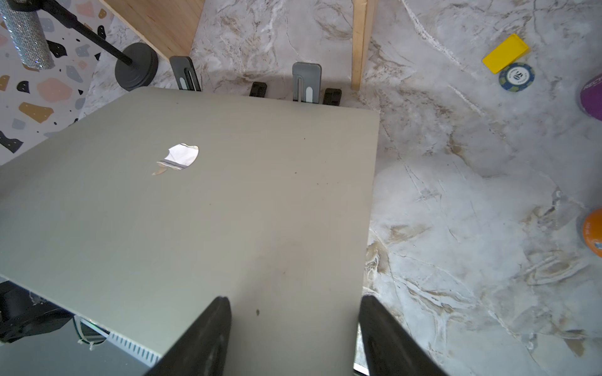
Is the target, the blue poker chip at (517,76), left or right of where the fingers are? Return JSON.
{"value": "right"}

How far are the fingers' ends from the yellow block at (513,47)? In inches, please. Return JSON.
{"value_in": 17.4}

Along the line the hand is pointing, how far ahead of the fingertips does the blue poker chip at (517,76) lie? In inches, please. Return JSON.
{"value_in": 11.3}

